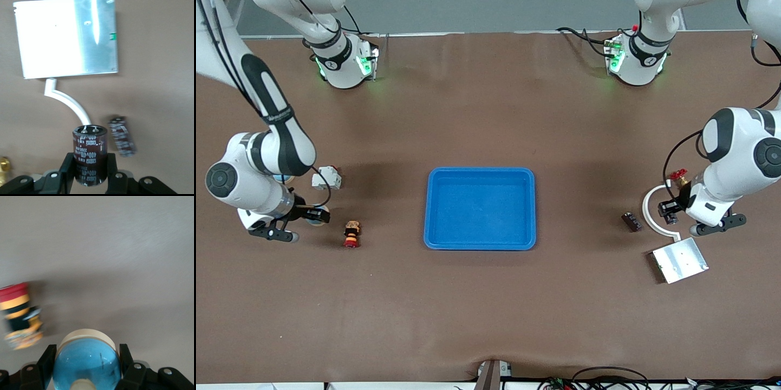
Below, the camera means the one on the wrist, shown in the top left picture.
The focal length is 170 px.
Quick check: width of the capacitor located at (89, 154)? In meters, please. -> 0.028 meters
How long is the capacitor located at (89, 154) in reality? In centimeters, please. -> 5.2 centimeters
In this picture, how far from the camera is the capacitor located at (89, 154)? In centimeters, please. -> 13.4 centimeters
